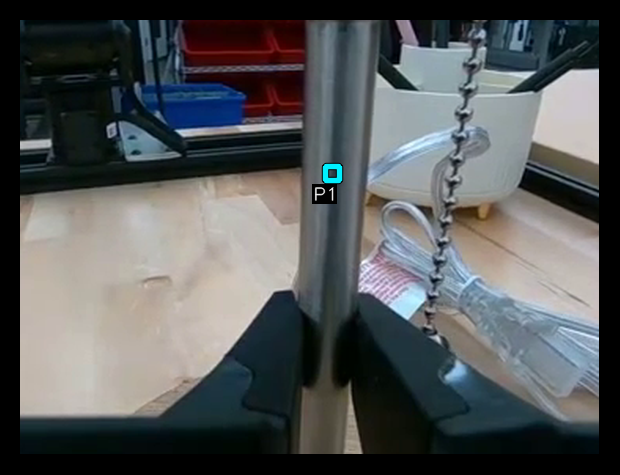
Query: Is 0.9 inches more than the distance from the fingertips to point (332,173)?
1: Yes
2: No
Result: 2
